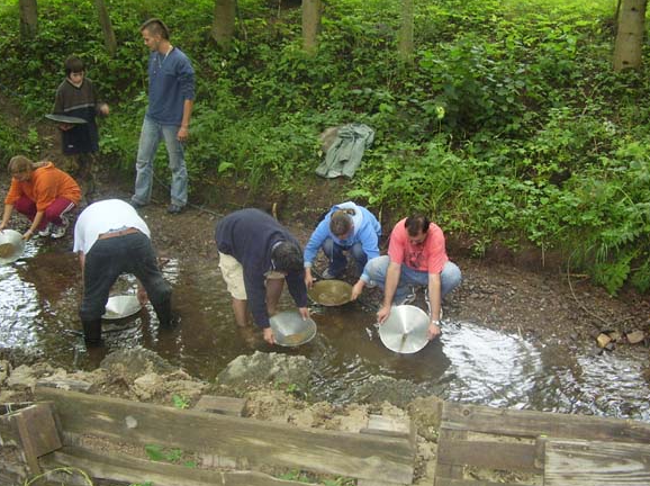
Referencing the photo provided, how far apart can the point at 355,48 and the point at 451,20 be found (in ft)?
6.98

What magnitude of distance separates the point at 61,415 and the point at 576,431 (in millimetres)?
2596

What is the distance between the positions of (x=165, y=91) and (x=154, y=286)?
2.75 metres

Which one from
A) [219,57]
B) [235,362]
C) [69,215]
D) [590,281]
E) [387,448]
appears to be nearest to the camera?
[387,448]

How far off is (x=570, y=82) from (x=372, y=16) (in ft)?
11.9

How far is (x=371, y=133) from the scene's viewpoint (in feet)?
25.9

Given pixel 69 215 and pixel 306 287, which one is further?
pixel 69 215

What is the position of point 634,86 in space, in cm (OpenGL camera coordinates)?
(420, 213, -830)

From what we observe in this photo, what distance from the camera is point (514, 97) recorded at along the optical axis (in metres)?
8.11

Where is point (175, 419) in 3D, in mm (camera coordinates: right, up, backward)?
(-727, -858, -2977)

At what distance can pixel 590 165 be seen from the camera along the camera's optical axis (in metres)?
6.93

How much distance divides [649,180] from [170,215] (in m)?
5.56

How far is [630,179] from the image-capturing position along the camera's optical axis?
257 inches

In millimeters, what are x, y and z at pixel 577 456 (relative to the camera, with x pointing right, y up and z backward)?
(1088, -919, -2645)

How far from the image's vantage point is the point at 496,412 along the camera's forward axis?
9.84ft

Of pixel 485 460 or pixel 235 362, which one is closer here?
pixel 485 460

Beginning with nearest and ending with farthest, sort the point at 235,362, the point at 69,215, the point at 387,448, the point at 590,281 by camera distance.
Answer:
the point at 387,448, the point at 235,362, the point at 590,281, the point at 69,215

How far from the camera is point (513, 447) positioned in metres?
2.80

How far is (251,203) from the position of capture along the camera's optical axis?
7.92 metres

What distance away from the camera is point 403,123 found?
809cm

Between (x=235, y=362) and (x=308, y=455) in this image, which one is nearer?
(x=308, y=455)

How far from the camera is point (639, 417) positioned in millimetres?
4708

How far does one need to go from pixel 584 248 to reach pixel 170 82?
487cm
